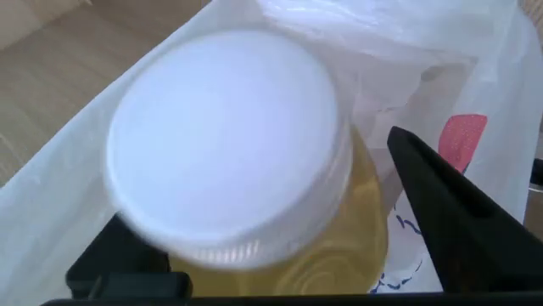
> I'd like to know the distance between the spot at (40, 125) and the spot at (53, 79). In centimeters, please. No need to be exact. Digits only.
8
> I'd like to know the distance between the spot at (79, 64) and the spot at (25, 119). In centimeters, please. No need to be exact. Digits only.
9
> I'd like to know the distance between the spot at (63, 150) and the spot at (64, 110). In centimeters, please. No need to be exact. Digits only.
23
